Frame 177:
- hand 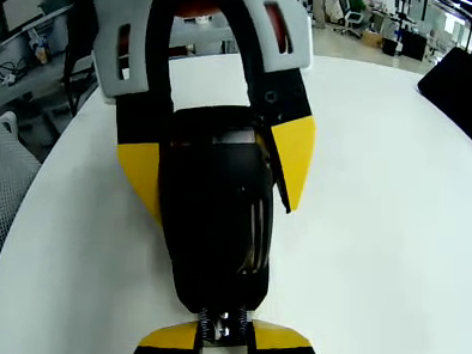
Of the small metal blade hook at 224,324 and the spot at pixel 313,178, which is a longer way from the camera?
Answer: The spot at pixel 313,178
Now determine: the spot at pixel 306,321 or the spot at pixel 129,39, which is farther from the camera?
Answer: The spot at pixel 306,321
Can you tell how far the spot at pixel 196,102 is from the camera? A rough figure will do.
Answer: 11 inches
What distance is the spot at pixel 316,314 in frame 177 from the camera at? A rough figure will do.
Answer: 5 inches
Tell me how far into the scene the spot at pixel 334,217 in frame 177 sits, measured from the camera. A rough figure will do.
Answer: 7 inches
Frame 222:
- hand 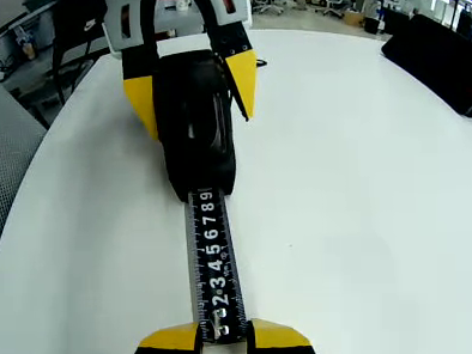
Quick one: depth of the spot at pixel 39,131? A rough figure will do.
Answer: 10 inches
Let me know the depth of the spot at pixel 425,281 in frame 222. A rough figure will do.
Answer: 5 inches
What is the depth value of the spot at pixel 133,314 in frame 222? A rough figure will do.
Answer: 5 inches
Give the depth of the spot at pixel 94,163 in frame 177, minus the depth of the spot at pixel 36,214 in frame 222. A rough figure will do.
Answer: 2 inches
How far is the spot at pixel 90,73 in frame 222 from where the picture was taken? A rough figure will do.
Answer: 15 inches
